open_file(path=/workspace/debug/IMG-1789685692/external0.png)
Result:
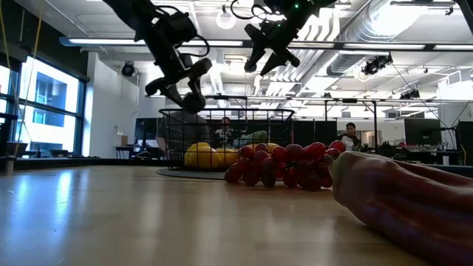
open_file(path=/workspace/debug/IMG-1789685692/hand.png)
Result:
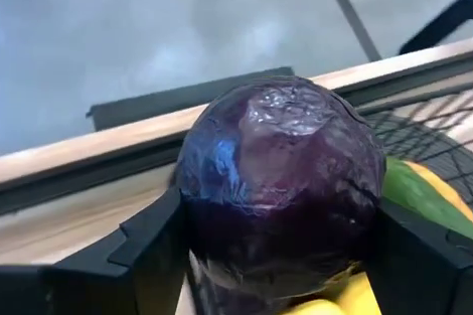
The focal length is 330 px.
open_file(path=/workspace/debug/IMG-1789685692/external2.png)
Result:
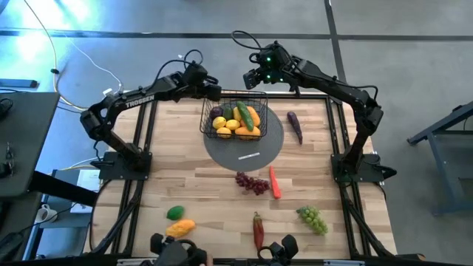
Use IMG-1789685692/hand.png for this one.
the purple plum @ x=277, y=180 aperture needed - 5.6 centimetres
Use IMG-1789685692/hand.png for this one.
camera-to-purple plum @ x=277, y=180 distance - 7.8 centimetres
